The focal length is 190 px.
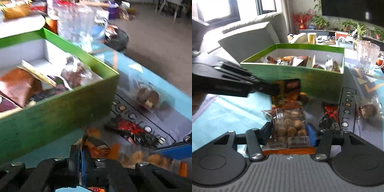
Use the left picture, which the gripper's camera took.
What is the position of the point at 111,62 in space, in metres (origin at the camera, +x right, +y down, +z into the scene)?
(0.034, -0.073, 0.427)

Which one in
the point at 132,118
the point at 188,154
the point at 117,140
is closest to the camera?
the point at 188,154

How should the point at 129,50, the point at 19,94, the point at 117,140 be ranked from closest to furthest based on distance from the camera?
1. the point at 19,94
2. the point at 117,140
3. the point at 129,50

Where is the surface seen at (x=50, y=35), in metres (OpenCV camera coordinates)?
(-0.086, -0.117, 0.354)

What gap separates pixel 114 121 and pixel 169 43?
241.7 centimetres

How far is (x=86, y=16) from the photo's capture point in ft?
1.26

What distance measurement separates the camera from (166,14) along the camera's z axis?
13.132 ft

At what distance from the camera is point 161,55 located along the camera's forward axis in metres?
1.99

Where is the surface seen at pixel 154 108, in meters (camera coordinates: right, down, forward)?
(0.095, 0.019, 0.303)

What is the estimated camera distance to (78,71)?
0.27 metres

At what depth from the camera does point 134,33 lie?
2.41 meters

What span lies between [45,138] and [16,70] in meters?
0.10

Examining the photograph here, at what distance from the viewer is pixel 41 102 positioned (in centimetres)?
18.7

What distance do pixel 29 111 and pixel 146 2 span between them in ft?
16.64

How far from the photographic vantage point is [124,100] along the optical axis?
12.67 inches

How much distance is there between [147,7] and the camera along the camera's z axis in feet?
14.03

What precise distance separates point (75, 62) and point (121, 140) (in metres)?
0.12

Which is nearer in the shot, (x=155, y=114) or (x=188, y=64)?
(x=155, y=114)

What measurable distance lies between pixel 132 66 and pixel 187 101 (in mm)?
146

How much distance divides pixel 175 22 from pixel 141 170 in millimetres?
4183

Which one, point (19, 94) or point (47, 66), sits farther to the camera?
point (47, 66)

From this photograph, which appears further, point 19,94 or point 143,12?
point 143,12

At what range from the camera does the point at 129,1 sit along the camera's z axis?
4113 mm
